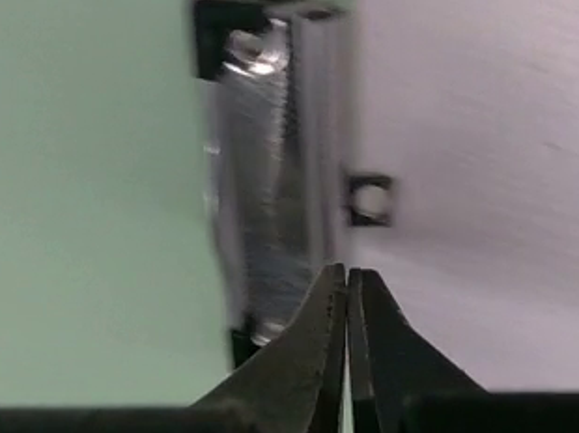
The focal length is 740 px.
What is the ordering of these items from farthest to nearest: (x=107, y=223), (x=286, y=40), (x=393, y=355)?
(x=107, y=223)
(x=286, y=40)
(x=393, y=355)

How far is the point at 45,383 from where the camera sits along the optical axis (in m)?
0.204

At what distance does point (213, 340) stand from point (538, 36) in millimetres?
106

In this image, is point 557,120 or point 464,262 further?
point 464,262

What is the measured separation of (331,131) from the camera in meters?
0.140

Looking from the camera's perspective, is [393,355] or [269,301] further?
[269,301]

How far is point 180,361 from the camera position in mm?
192

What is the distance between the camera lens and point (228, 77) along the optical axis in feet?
0.441

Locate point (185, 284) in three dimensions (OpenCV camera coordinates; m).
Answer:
(-0.024, 0.016, 0.177)

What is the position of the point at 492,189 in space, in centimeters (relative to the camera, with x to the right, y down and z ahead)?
(4.2, -0.6, 15.1)

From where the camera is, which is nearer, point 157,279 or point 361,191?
point 361,191

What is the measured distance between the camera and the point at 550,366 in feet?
0.574

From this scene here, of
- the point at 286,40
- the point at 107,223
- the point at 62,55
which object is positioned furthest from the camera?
the point at 107,223

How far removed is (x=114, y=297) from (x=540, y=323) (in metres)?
0.102

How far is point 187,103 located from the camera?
0.151 m

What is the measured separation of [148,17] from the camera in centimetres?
14.1

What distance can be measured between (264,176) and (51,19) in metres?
0.051

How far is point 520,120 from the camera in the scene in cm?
14.1

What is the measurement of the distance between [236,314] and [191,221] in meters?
0.023

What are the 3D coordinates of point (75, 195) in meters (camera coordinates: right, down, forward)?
(-0.047, -0.005, 0.168)

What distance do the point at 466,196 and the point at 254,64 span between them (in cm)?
5.3

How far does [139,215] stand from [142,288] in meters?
0.021

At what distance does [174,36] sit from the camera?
0.469 feet
